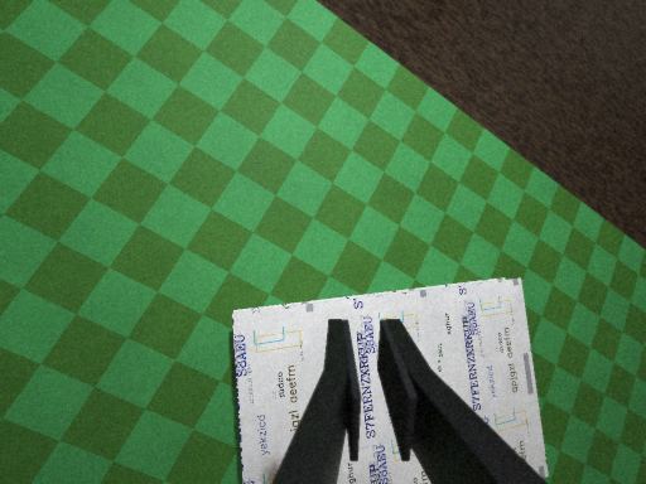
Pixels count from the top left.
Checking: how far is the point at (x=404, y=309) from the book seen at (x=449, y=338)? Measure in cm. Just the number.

4.5

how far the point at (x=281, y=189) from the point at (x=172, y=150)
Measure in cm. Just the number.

8.0

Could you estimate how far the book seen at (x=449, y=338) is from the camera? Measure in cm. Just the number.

22.5

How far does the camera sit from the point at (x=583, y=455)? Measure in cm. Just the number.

26.7

